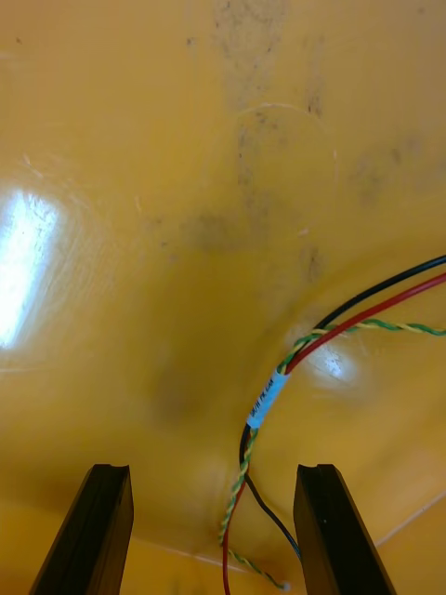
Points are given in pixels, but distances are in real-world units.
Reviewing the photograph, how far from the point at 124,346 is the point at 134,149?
0.06 metres

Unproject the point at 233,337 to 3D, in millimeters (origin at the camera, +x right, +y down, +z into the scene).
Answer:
(5, 12, 108)

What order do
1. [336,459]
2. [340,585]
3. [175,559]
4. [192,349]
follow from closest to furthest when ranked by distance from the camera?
[340,585], [192,349], [336,459], [175,559]

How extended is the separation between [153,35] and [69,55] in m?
0.02

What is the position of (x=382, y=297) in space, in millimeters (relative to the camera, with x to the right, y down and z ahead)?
(47, 0, 103)

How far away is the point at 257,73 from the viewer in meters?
0.08

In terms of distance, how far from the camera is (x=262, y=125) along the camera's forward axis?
0.270 feet

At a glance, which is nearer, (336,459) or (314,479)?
(314,479)

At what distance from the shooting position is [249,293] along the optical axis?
102 mm

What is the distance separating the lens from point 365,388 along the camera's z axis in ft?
0.39

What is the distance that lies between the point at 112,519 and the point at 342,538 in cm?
5.2

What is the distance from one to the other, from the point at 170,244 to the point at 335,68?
54 mm

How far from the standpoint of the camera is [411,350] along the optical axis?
11.3 cm

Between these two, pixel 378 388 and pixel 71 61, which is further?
pixel 378 388

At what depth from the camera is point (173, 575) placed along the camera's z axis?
152mm

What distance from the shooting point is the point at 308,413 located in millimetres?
123

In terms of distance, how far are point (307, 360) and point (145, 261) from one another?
0.188 feet

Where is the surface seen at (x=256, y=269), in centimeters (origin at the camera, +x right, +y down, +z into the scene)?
(1.1, -0.7, 9.8)

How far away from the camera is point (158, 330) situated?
0.347 ft

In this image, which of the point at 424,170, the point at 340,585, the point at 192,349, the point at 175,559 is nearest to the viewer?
the point at 340,585

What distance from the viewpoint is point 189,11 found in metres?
0.07

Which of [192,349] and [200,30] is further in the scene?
[192,349]

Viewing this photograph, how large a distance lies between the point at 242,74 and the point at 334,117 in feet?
0.07
